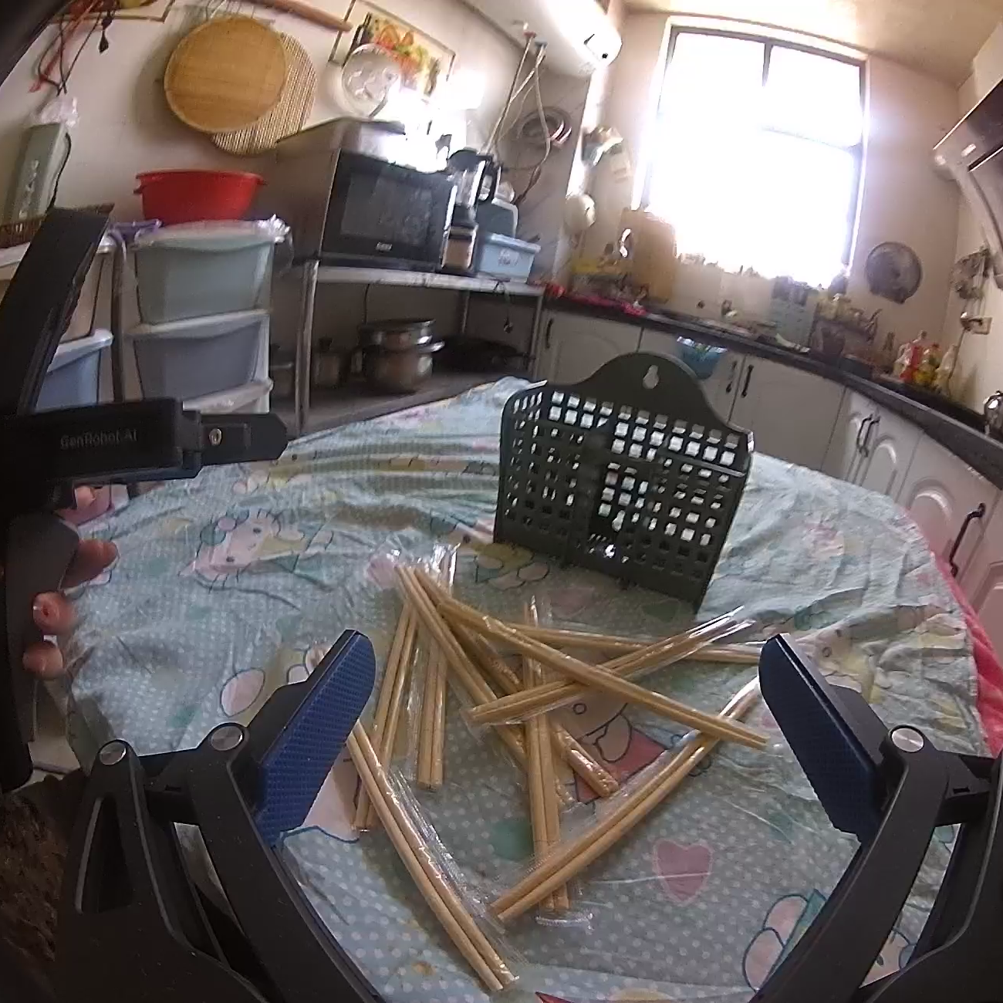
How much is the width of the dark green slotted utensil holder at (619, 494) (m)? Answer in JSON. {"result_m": 0.176}
